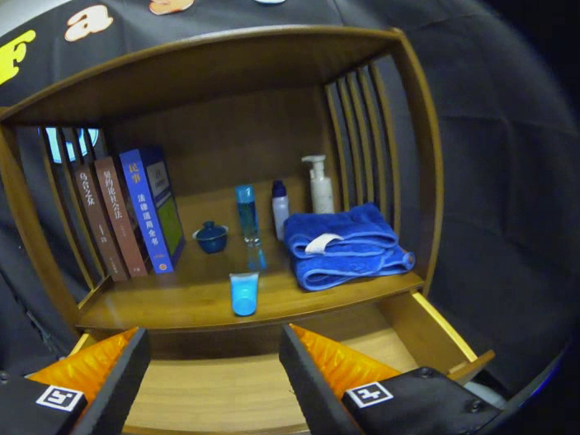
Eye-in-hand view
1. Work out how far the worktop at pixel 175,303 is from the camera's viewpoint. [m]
0.346 m.
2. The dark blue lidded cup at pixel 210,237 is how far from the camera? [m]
0.490 m.
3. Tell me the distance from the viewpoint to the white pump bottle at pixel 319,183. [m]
0.514 m.
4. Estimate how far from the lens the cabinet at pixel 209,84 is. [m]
0.397 m.
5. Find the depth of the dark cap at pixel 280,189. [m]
0.502 m.
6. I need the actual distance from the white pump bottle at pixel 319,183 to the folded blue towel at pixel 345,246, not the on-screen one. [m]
0.191 m.
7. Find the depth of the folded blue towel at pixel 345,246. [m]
0.365 m.
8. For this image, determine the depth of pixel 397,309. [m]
0.374 m.
